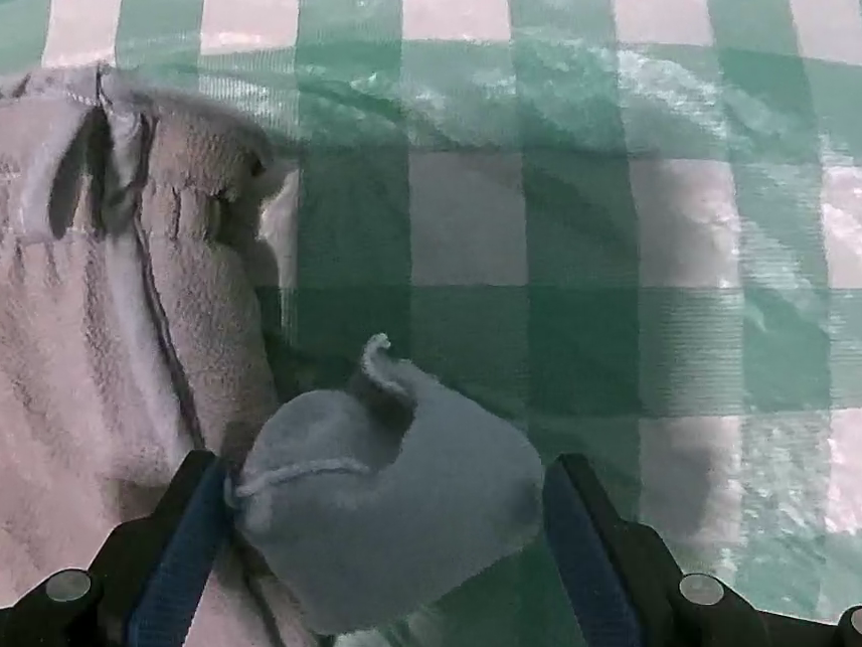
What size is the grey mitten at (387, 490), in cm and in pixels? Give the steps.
Physical span: about 4.7 cm
Endpoints: (318, 391), (455, 586)
Span in pixels = sqrt((455 - 318)^2 + (586 - 391)^2) = 238 px
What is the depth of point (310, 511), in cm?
10.5
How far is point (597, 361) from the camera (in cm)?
15.1
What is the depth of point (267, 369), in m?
0.144
